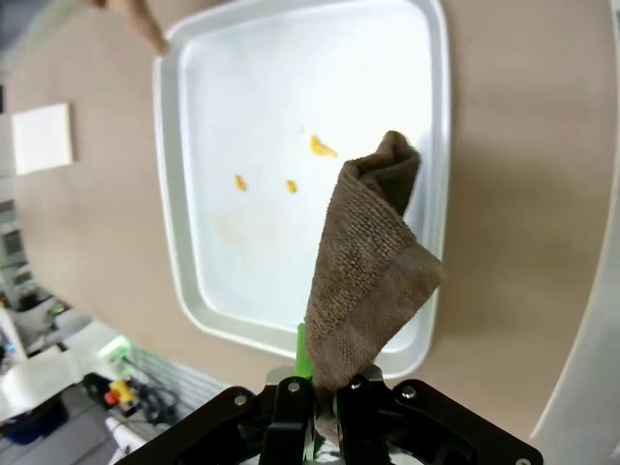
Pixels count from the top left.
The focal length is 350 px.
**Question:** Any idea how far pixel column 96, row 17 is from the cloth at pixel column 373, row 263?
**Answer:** About 57.8 centimetres

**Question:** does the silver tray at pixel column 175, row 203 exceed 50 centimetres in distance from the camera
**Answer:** Nope

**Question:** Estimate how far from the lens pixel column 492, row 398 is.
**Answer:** About 30.2 centimetres

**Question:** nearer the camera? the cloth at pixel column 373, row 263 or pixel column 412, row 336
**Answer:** The cloth at pixel column 373, row 263

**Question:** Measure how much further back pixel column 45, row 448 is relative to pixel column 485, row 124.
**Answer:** About 224.1 centimetres

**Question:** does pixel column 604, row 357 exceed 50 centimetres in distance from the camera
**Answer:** Nope

